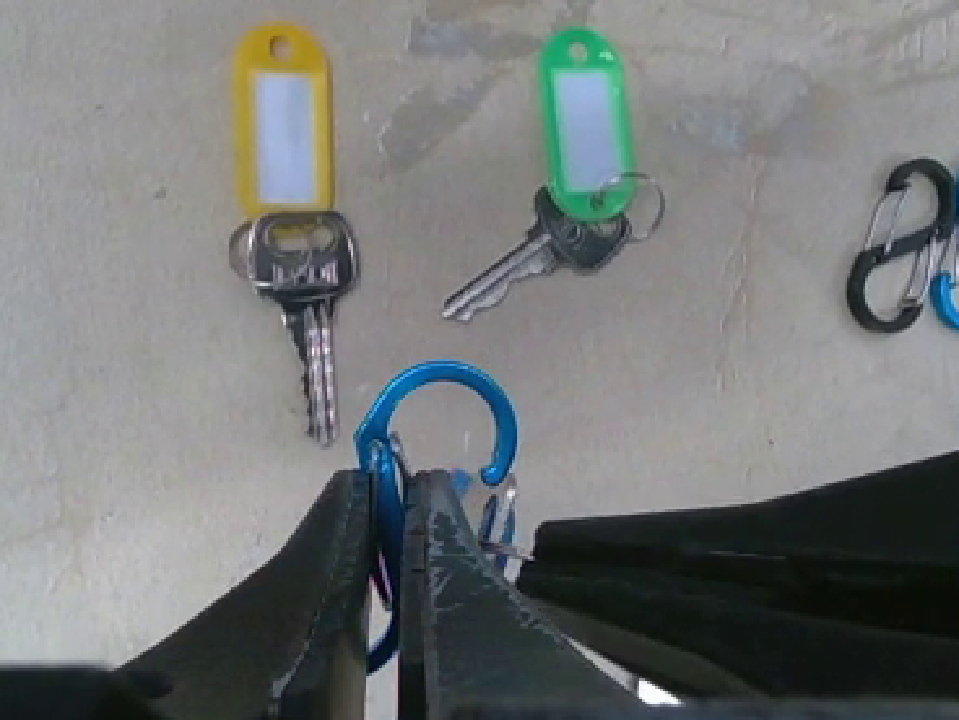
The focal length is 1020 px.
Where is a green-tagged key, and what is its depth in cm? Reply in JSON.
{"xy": [583, 94], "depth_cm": 25.3}
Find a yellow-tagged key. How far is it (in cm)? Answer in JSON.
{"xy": [284, 84], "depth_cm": 23.1}
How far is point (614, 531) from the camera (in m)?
0.13
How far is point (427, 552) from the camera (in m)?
0.11
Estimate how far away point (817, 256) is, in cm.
27.3
